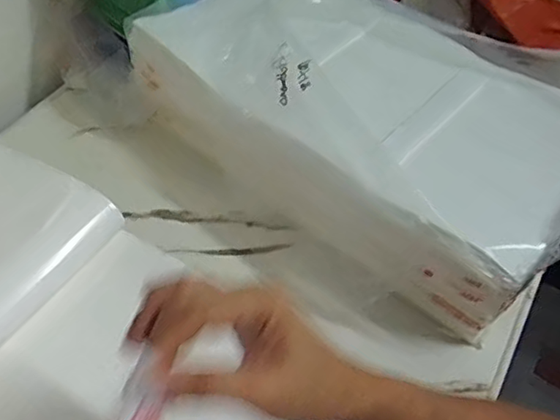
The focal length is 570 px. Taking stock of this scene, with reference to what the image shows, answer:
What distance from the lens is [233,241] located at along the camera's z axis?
59.7 cm

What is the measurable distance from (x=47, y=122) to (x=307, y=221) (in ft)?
1.093

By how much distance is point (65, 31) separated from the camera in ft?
2.199

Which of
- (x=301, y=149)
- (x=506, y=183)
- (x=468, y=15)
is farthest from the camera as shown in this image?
(x=468, y=15)

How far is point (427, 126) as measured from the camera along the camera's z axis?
62.5 cm

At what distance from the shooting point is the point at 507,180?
0.598 metres

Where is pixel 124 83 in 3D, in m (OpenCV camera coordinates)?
(-0.179, -0.145, 0.653)

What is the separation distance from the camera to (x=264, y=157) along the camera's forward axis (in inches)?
22.63

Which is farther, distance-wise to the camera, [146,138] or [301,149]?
[146,138]

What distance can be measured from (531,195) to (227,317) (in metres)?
0.411

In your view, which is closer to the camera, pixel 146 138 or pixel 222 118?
pixel 222 118

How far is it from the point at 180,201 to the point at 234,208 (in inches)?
2.43

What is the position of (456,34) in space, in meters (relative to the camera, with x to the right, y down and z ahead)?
(0.200, -0.200, 0.663)

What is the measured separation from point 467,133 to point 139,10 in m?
0.379

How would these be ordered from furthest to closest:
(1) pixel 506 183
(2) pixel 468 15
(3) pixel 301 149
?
(2) pixel 468 15
(1) pixel 506 183
(3) pixel 301 149

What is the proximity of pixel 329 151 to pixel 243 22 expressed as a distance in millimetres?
192

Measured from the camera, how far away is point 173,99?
24.47 inches

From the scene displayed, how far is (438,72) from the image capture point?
0.641 meters

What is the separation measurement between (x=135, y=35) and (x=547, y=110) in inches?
17.23

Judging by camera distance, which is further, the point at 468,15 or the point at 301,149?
the point at 468,15

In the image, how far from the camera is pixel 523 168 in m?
0.590

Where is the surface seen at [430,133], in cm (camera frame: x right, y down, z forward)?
(16.1, -8.2, 62.5)

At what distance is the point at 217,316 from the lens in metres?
0.281
